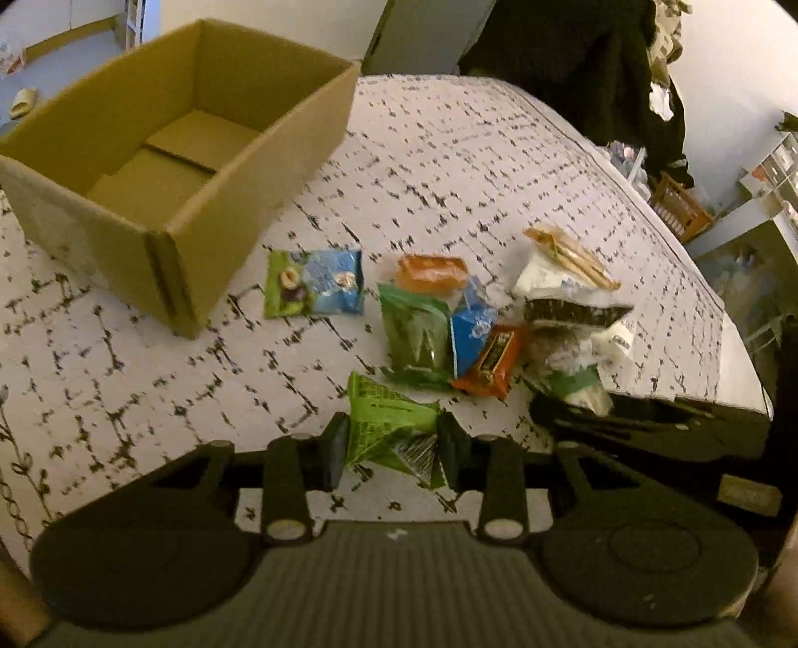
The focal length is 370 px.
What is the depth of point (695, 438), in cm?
12.4
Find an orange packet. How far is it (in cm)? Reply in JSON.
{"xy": [432, 272], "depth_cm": 23.7}
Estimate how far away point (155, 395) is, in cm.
16.6
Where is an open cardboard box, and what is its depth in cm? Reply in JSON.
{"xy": [165, 150], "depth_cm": 22.5}
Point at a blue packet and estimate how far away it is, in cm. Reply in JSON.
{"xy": [472, 332], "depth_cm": 21.5}
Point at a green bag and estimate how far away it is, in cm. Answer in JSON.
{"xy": [417, 334], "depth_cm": 20.3}
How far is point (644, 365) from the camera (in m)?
0.29
